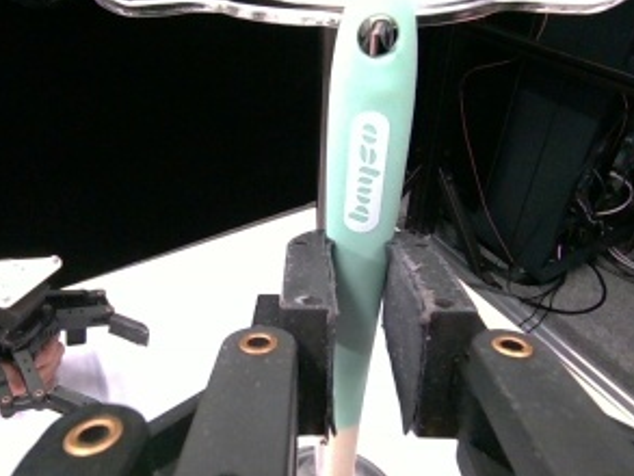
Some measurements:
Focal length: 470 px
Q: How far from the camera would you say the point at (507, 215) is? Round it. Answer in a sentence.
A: The distance between the lens and the point at (507, 215) is 1.45 m.
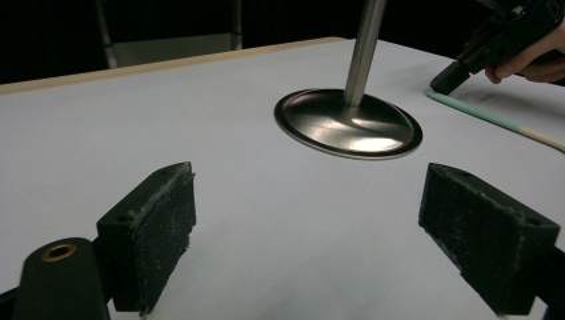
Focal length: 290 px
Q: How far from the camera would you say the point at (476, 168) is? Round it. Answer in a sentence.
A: The distance between the lens and the point at (476, 168) is 0.25 m.
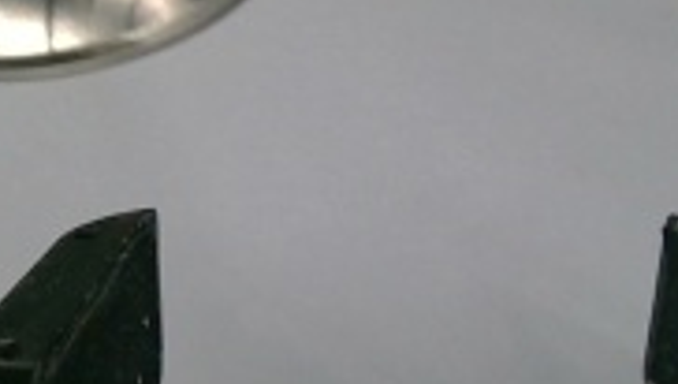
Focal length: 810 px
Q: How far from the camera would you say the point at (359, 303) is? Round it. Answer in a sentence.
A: The distance between the lens and the point at (359, 303) is 0.18 m.
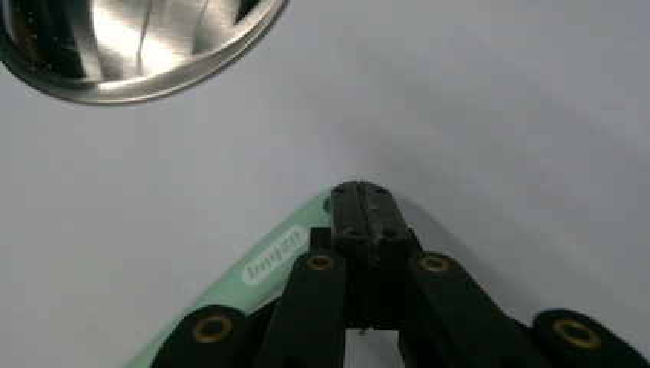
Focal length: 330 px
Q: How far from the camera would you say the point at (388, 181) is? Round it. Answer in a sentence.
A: The distance between the lens and the point at (388, 181) is 0.12 m.
